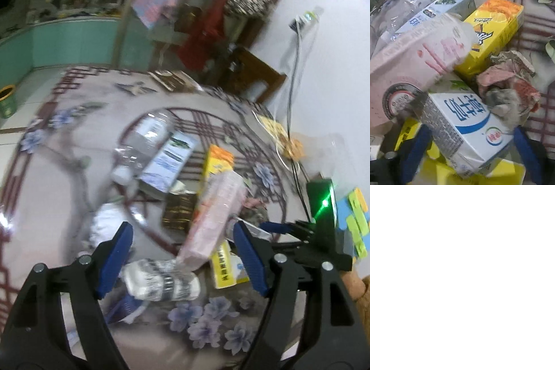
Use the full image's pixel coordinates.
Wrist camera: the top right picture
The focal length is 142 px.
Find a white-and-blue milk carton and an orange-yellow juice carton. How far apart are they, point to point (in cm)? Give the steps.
White-and-blue milk carton: at (468, 120), depth: about 10.6 cm
Orange-yellow juice carton: at (492, 30), depth: about 16.0 cm
Offset in the image plane: about 9.9 cm
Depth offset = 16.0 - 10.6 = 5.4 cm
Total distance = sqrt(offset in the image plane^2 + depth offset^2) = sqrt(9.9^2 + 5.4^2) = 11.3 cm
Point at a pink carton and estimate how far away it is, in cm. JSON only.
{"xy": [402, 79], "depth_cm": 10.2}
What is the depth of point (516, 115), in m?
0.107
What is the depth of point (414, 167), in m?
0.080
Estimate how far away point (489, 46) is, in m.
0.155
